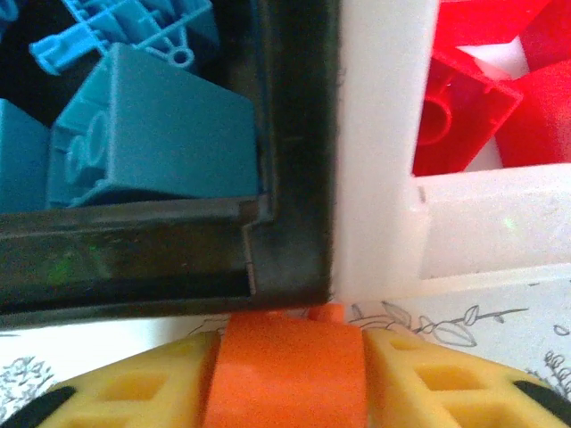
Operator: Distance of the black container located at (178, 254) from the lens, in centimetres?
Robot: 6.1 centimetres
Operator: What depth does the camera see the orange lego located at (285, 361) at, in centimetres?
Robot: 7.5 centimetres
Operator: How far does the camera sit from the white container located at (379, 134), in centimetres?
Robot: 4.8 centimetres
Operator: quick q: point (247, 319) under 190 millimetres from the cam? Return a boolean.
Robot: True
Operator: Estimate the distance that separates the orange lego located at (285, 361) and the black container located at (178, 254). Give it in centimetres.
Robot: 3.4 centimetres
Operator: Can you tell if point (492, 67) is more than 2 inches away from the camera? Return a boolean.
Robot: True
